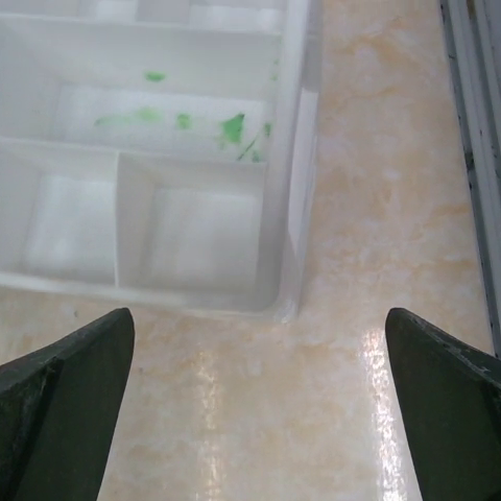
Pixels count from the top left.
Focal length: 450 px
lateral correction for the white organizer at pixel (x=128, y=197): left
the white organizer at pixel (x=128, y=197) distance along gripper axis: 2.5 inches
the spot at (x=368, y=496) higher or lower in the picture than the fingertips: lower
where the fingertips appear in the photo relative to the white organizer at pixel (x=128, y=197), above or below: below
